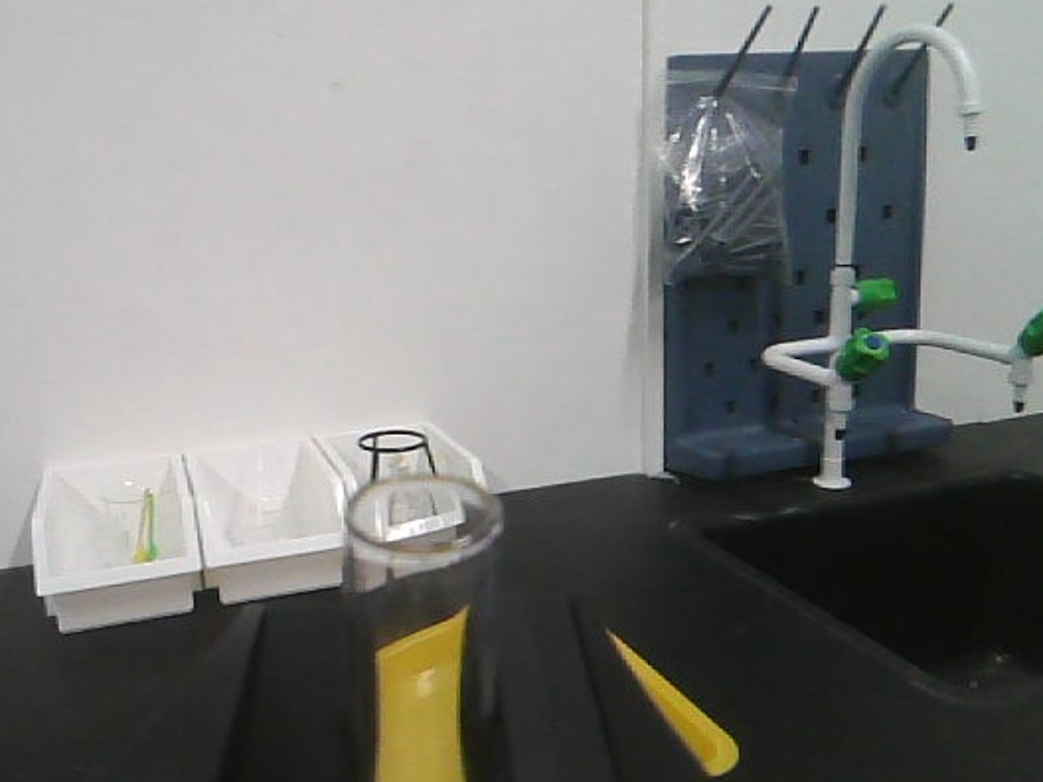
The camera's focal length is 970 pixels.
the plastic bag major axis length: 24 centimeters
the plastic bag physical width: 15 centimeters
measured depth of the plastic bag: 122 centimeters
